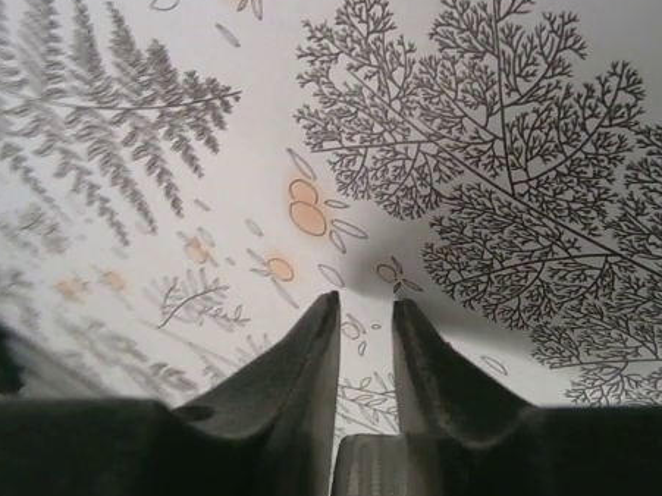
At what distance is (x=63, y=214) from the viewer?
21.6 centimetres

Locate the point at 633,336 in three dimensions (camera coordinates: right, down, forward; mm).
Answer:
(63, 19, 117)

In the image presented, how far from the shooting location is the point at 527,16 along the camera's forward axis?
92 mm

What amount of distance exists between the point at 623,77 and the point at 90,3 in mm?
126

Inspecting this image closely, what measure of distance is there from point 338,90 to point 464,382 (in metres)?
0.066

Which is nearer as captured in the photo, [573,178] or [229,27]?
[573,178]

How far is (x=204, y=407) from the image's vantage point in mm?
78

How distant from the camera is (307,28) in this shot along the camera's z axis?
11.7 cm

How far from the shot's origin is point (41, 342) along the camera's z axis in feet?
1.010

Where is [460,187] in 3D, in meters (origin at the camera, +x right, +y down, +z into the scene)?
(0.027, -0.013, 0.119)

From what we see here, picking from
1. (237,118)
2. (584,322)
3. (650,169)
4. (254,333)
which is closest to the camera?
(650,169)

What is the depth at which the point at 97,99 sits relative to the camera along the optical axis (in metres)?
0.167

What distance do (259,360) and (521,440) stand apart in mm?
71

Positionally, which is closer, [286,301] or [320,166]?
[320,166]

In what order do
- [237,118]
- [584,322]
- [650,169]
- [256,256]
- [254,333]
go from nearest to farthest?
[650,169] → [584,322] → [237,118] → [256,256] → [254,333]

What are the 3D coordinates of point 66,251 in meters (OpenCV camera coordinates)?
(-0.103, 0.001, 0.232)

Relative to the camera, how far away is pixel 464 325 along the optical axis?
0.462 feet

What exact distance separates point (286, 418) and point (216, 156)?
95 millimetres

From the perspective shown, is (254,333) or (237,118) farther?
(254,333)

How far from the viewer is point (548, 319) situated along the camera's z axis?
0.126 m

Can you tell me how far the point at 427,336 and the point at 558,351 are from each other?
39 mm

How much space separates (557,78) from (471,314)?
0.062 meters

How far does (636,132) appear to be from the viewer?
94mm
